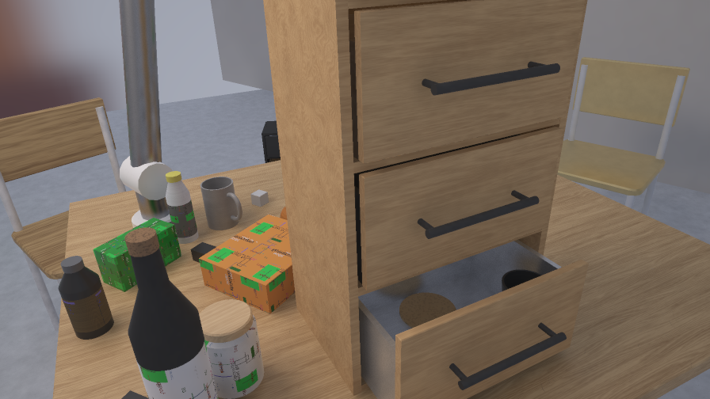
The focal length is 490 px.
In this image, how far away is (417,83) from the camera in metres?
0.508

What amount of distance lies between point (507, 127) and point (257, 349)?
1.457 feet

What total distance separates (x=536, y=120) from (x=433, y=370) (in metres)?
0.336

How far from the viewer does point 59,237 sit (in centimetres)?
168.3

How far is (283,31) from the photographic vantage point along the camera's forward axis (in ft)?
1.912

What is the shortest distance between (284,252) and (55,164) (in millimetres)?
1315

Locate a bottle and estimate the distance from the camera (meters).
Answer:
[181,208], 1.013 meters

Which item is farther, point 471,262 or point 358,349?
point 471,262

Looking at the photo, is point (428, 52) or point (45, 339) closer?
point (428, 52)

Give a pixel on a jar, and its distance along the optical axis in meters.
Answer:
[232,347], 0.634 meters

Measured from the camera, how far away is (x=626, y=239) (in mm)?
1011

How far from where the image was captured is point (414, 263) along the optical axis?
2.007 ft

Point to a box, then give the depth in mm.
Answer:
(253, 265), 860 mm

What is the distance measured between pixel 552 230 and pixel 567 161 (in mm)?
1208

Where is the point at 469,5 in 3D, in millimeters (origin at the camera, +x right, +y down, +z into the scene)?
(118, -200, 499)

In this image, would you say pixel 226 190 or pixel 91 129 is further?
pixel 91 129

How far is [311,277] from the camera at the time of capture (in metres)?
0.726

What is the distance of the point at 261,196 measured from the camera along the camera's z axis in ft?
3.879

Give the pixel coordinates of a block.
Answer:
[259,198]

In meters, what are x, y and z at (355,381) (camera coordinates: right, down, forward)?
(0.001, 0.251, 0.667)

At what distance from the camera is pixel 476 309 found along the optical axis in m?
0.581
